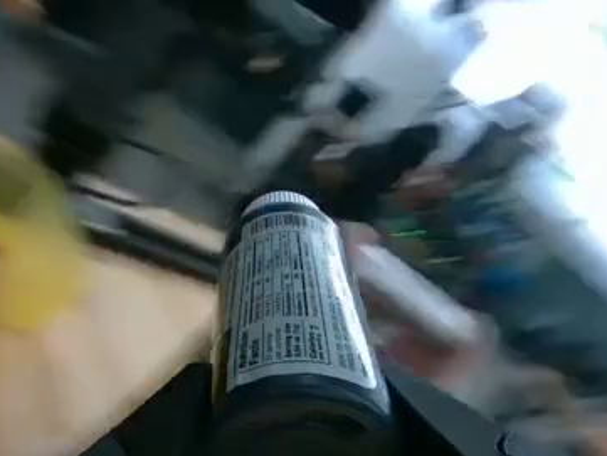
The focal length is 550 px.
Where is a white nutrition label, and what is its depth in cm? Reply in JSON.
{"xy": [291, 318], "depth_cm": 9.8}
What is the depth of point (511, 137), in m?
3.77
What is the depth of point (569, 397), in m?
3.18
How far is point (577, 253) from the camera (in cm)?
370.8
